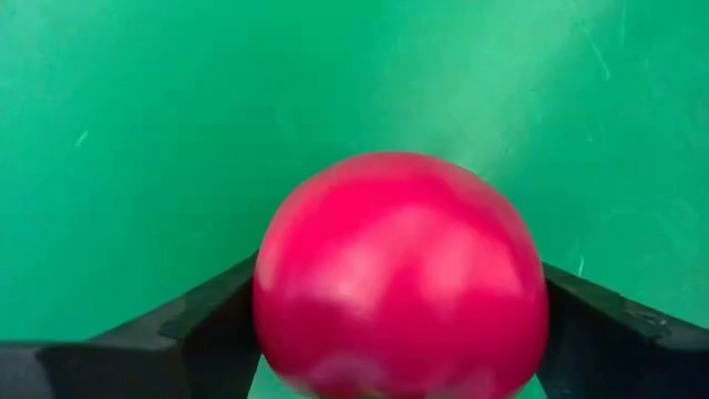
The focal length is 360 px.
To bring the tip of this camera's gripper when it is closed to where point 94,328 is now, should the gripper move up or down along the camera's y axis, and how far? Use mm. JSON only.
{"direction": "down", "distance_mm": 23}

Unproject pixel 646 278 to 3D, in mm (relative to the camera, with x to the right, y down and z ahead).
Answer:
(117, 31, 144)

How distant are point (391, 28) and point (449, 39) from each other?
0.85 inches

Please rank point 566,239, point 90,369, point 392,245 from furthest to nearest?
point 566,239
point 392,245
point 90,369

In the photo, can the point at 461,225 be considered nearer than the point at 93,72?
Yes

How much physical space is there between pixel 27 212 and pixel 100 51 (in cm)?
5.7

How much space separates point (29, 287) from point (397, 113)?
136 millimetres

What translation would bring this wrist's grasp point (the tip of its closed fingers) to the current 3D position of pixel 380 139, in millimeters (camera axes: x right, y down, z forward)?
(-2, -42, 19)

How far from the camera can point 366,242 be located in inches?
2.61

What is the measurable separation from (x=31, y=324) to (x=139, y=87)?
85 mm

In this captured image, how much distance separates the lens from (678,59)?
0.14 meters

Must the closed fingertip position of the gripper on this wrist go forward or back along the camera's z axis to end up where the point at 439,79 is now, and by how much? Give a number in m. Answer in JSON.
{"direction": "forward", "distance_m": 0.021}

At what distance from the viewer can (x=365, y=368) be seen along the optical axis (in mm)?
65

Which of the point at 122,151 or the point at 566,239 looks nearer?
the point at 122,151

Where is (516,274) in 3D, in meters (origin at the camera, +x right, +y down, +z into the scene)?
(0.031, 0.014, 0.070)

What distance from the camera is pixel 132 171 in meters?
0.12

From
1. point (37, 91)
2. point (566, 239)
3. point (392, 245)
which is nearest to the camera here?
point (392, 245)

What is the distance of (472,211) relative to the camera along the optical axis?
2.80 inches

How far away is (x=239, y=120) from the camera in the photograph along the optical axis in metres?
0.12

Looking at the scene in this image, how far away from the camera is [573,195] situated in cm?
13.9

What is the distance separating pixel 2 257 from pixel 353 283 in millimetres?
124

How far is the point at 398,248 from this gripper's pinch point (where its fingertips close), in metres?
0.04

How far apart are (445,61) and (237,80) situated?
7.4 centimetres

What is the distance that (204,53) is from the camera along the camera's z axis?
12.0 cm

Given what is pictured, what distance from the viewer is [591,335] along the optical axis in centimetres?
6.9

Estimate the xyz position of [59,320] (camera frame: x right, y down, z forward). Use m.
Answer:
(-0.099, 0.039, 0.117)
